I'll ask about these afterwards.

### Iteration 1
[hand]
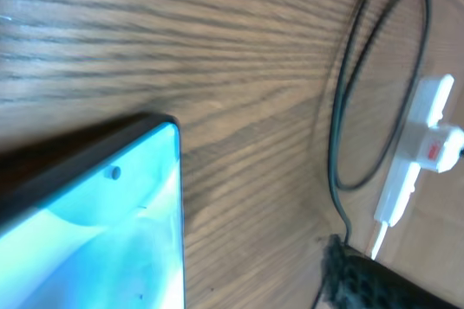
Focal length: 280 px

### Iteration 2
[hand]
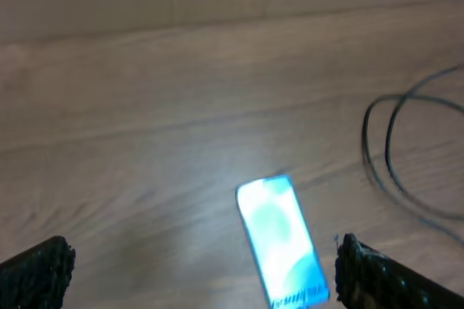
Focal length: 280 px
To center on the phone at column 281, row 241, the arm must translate right.
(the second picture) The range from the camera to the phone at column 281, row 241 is 35.2 centimetres.
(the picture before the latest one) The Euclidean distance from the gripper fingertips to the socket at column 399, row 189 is 38.1 centimetres.
